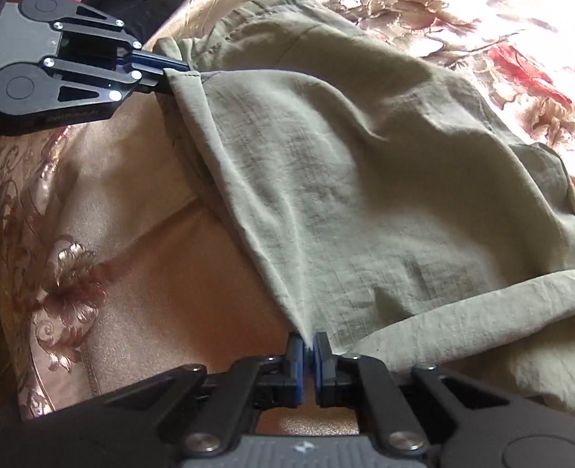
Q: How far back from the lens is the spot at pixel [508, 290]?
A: 0.132 m.
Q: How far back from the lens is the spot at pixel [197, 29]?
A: 0.316 m.
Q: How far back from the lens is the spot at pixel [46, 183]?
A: 0.286 m.
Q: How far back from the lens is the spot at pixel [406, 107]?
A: 0.181 m.
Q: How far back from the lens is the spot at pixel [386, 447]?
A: 0.050 m.
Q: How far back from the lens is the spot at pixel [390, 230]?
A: 0.182 m.
